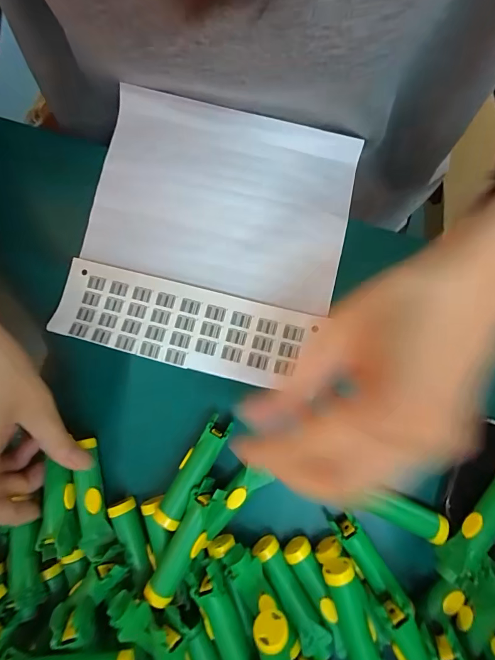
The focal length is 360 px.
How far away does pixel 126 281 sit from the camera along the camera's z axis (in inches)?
10.98

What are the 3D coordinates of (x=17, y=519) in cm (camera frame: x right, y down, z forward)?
(-15.4, 12.7, 24.2)

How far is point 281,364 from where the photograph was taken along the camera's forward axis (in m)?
0.258

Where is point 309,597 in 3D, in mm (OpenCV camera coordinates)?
(43, 186, 251)

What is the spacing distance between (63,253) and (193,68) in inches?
8.41

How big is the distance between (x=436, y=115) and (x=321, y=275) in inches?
5.90

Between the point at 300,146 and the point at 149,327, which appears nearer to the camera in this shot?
the point at 149,327

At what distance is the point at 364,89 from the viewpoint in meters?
0.224

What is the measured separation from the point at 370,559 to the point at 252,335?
17.4 centimetres

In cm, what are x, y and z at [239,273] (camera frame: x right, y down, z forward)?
(-0.7, -4.5, 28.3)

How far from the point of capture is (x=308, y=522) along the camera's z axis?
10.83 inches

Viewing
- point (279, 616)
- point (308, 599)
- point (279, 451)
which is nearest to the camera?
point (279, 451)

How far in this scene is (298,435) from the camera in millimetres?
168

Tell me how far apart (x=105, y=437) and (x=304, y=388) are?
0.159 meters

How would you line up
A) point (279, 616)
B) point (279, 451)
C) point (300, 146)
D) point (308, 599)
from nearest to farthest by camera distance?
point (279, 451) → point (279, 616) → point (308, 599) → point (300, 146)

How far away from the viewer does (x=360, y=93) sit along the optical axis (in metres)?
0.227

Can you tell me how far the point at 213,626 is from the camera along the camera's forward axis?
9.26 inches

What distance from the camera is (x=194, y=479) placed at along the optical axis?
0.252m

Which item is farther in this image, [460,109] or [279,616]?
[460,109]

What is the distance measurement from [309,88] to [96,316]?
0.219 m

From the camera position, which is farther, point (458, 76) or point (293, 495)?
point (293, 495)

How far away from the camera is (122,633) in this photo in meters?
0.217

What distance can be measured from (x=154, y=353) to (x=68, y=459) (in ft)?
0.294
